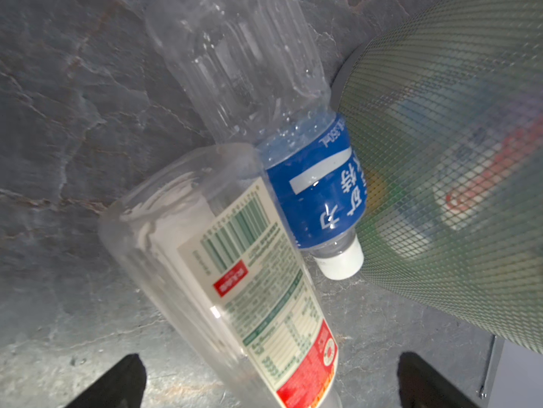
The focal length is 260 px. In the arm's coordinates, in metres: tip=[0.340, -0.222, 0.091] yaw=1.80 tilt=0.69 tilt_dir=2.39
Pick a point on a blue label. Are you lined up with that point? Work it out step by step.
Blue label: at (314, 189)
Where the gripper would land if it went straight down: (254, 359)
Error right in the image: about 0.036 m
Error up in the image: about 0.062 m
Image right, in the arm's axes = (cos(yaw), sin(yaw)) = (cos(1.80), sin(1.80)) = (-0.227, 0.974)
Image up, in the arm's axes = (-sin(yaw), cos(yaw)) = (-0.974, -0.227)
Move = error right * image right + error up * image up = 0.036 * (-0.227, 0.974) + 0.062 * (-0.974, -0.227) = (-0.069, 0.021) m
Goal = tip + move = (0.340, -0.222) + (-0.069, 0.021) = (0.271, -0.201) m
Distance to move = sqrt((-0.069)^2 + 0.021^2) = 0.072 m
Lined up (within 0.02 m)? 0.072 >= 0.02, so no
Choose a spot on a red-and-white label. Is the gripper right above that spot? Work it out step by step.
Red-and-white label: at (251, 295)
Where the gripper would land if it went straight down: (254, 359)
Error right in the image: about -0.003 m
Error up in the image: about 0.026 m
Image right, in the arm's axes = (cos(yaw), sin(yaw)) = (cos(1.80), sin(1.80)) = (-0.227, 0.974)
Image up, in the arm's axes = (-sin(yaw), cos(yaw)) = (-0.974, -0.227)
Move = error right * image right + error up * image up = -0.003 * (-0.227, 0.974) + 0.026 * (-0.974, -0.227) = (-0.025, -0.009) m
Goal = tip + move = (0.340, -0.222) + (-0.025, -0.009) = (0.315, -0.231) m
Distance to move = sqrt((-0.025)^2 + (-0.009)^2) = 0.027 m
Lined up (within 0.02 m)? 0.027 >= 0.02, so no
